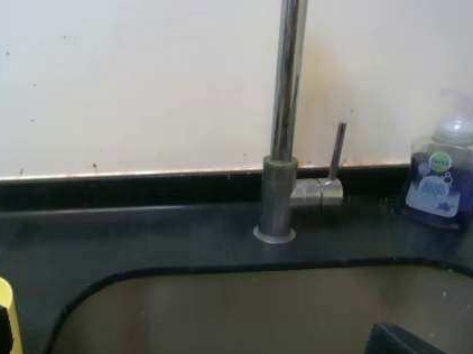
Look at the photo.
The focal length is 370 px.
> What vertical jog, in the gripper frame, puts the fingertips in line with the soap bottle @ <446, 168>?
down by 7.9 cm
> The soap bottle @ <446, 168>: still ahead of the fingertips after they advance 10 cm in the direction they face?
yes
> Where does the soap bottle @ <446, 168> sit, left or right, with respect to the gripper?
right
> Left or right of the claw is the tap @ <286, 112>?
right
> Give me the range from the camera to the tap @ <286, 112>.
35.7 cm
